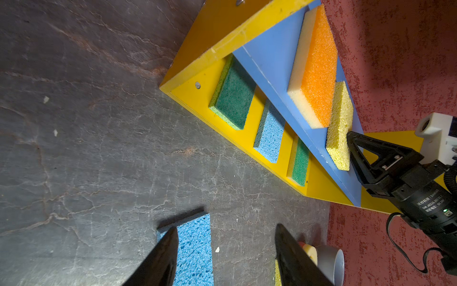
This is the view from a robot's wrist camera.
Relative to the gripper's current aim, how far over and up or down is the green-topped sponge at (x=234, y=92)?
Right: 1.6 cm / up: 3.5 cm.

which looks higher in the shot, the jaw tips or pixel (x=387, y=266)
The jaw tips.

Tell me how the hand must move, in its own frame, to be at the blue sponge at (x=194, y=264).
Left: 4.6 cm / down: 16.6 cm / forward: 7.4 cm.

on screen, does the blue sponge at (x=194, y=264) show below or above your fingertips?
Below.

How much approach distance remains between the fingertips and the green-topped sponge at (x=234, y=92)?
21.6 cm.

